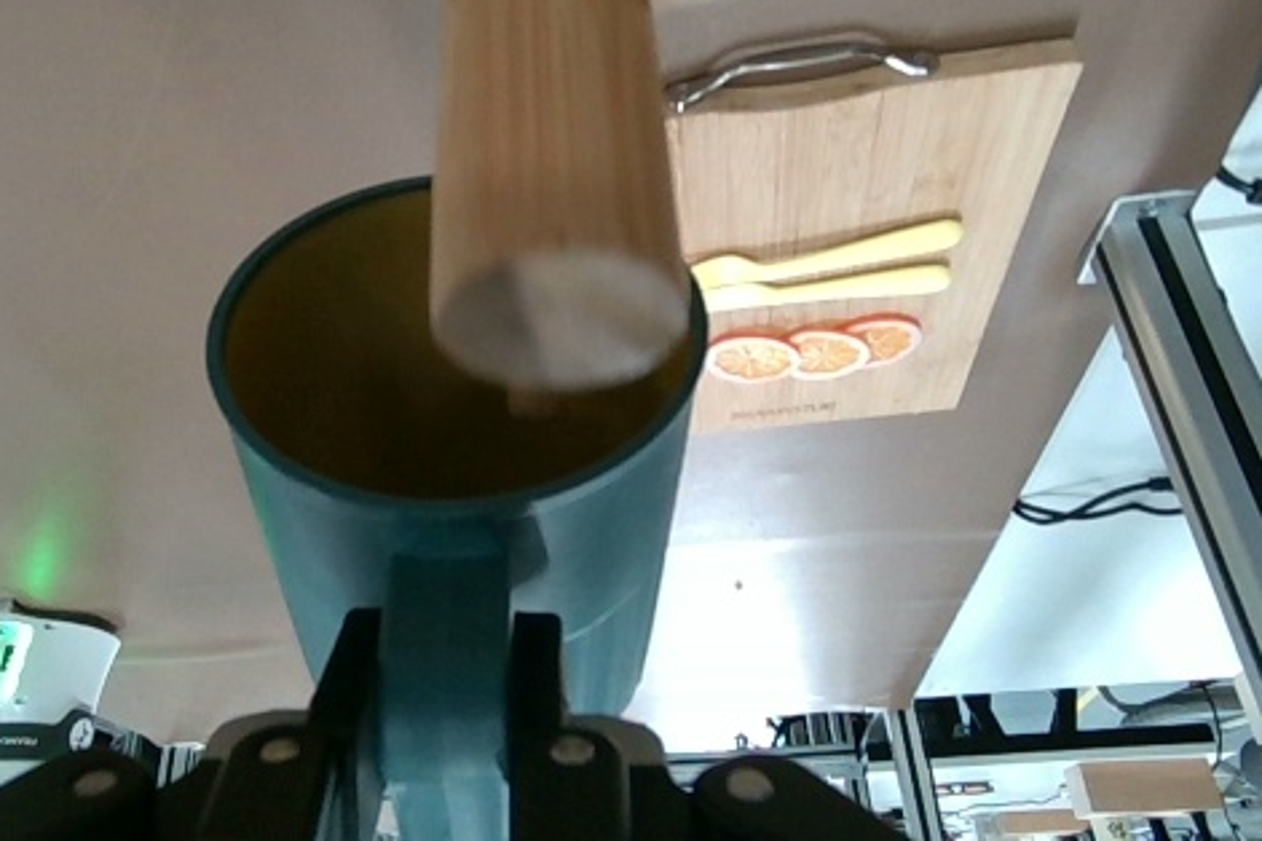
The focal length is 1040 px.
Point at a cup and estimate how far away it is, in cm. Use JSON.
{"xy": [454, 518], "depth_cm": 14.3}
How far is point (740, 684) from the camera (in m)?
1.459
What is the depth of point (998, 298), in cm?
62.5
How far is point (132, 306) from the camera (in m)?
0.615
